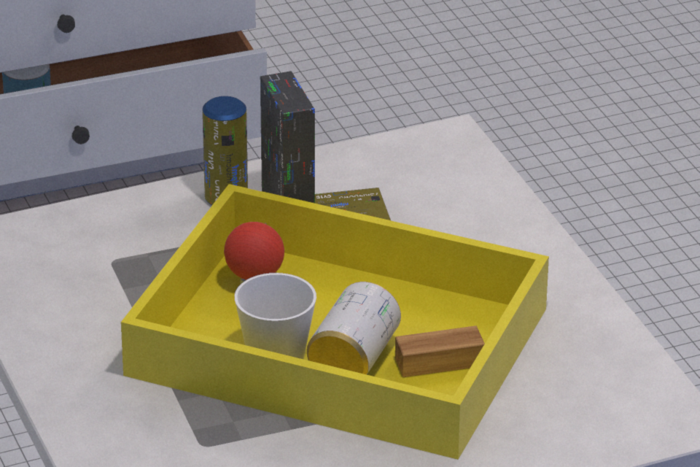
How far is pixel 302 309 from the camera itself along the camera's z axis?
3328 mm

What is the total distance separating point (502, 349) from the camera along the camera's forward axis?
3.268m

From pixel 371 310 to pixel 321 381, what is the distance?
0.129 metres

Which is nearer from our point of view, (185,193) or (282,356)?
(282,356)

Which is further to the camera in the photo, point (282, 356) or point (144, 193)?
point (144, 193)

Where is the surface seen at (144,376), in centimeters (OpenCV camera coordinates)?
(-23.1, 16.0, 329.7)

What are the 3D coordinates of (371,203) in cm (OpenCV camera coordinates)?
(2.6, -3.6, 354.7)

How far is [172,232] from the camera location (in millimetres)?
3545

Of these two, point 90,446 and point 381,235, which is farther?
point 381,235

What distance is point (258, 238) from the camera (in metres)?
3.395

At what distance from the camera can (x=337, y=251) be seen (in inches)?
136.77

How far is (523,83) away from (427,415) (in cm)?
199.6

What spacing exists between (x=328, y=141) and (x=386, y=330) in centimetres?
166.8

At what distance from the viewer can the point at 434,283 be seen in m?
3.445

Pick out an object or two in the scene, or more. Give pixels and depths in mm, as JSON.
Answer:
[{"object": "box", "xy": [286, 138], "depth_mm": 3436}, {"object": "block", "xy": [437, 351], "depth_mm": 3293}]

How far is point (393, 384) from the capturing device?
10.413ft

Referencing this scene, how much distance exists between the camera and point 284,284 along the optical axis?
333.0cm

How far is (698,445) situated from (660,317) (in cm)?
133.2
